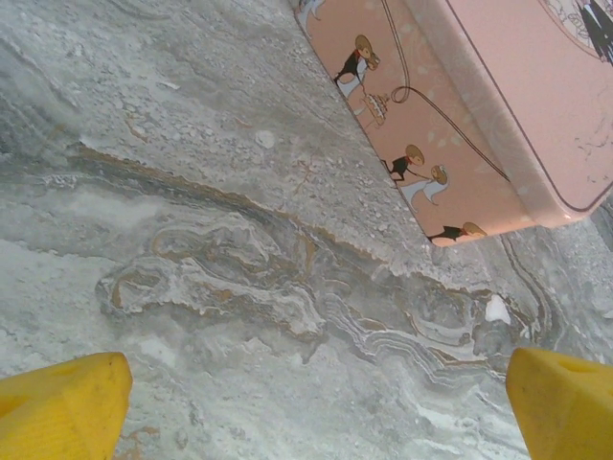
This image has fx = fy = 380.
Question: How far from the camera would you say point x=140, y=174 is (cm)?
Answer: I'd estimate 17.3 centimetres.

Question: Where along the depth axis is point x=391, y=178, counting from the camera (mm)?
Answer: I'd say 228 millimetres.

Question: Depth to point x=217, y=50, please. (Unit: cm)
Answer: Point x=217, y=50 sits about 20.1 centimetres away.

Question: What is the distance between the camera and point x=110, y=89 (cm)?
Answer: The camera is 17.5 centimetres from point x=110, y=89.

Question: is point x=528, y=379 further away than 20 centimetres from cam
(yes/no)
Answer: no

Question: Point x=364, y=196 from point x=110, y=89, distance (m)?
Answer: Estimated: 0.140 metres.

